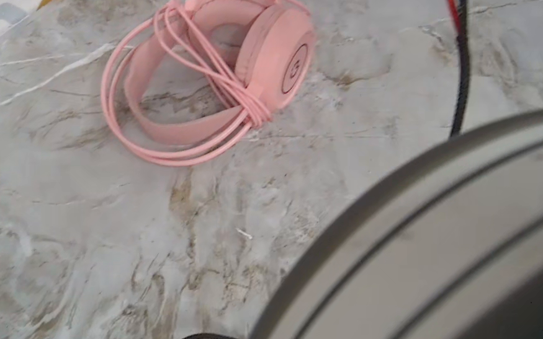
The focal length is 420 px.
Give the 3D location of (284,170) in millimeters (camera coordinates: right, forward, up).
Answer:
(11, 440, -2)

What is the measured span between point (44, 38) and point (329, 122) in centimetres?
37.3

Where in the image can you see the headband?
(151, 114)

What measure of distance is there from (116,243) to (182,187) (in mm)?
82

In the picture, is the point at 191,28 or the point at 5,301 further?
the point at 191,28

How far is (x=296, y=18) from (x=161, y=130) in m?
0.167

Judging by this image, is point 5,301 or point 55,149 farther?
point 55,149

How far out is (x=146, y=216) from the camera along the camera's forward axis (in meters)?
0.405

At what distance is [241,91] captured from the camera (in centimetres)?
40.5

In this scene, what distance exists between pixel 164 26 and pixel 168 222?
0.205 meters

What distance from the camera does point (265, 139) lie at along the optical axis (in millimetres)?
457

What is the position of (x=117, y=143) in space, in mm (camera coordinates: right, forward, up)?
(-171, 444, 26)

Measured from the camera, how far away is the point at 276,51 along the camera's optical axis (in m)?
0.399

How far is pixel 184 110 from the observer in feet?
1.542

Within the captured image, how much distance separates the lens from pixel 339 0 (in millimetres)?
567

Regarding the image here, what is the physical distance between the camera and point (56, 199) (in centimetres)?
40.8

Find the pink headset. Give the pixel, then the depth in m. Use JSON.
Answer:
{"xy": [224, 65], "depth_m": 0.415}

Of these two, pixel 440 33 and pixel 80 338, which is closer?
pixel 80 338

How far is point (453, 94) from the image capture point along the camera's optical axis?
19.70 inches
